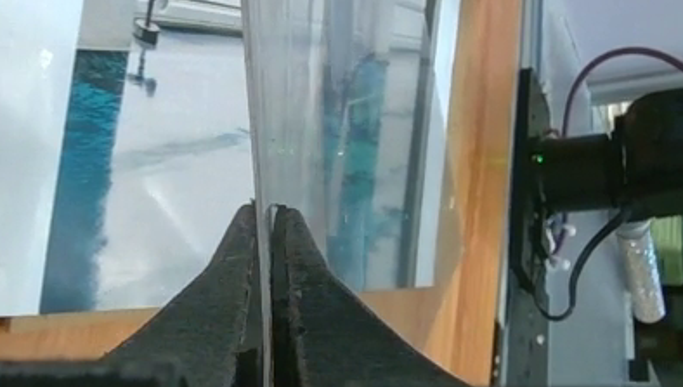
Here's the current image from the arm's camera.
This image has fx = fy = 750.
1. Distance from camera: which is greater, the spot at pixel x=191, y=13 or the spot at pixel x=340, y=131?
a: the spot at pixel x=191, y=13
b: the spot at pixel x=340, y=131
b
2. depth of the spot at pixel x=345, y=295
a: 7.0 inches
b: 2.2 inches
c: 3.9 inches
c
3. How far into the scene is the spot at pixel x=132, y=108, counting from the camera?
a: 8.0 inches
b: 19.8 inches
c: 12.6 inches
a
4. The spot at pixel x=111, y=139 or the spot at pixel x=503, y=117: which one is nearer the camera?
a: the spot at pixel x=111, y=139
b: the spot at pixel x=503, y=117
a
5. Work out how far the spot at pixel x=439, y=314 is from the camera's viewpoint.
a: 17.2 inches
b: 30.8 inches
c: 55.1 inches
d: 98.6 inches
a
